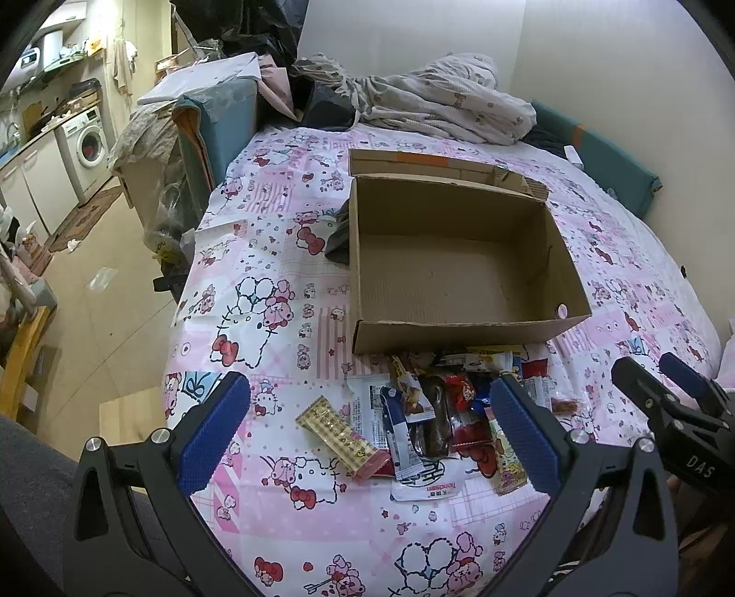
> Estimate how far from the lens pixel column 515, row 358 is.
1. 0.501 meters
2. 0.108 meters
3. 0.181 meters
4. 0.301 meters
4. 0.301 meters
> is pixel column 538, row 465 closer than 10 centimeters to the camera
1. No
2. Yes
2. Yes
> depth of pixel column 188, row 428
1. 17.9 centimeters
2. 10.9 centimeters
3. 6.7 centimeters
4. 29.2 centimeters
3. 6.7 centimeters
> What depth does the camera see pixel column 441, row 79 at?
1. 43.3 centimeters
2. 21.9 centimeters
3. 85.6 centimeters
3. 85.6 centimeters
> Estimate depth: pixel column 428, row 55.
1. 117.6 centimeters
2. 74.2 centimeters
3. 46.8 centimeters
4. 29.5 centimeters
1. 117.6 centimeters
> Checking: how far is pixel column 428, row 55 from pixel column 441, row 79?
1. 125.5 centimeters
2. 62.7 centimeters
2. 62.7 centimeters
